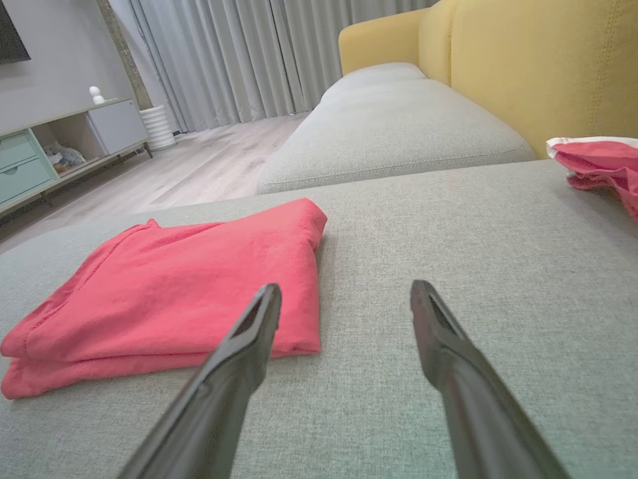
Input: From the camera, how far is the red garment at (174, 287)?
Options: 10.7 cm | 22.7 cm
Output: 22.7 cm
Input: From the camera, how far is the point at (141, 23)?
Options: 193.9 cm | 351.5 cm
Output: 351.5 cm
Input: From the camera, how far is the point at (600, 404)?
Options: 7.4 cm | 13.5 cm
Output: 13.5 cm
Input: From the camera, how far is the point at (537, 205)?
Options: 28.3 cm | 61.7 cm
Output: 28.3 cm
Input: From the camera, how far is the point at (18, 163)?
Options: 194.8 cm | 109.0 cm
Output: 194.8 cm
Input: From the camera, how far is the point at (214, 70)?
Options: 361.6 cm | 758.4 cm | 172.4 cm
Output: 361.6 cm
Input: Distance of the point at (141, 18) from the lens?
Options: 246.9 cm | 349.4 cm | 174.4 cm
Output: 349.4 cm
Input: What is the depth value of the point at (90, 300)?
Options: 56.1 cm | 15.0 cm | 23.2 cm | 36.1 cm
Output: 23.2 cm
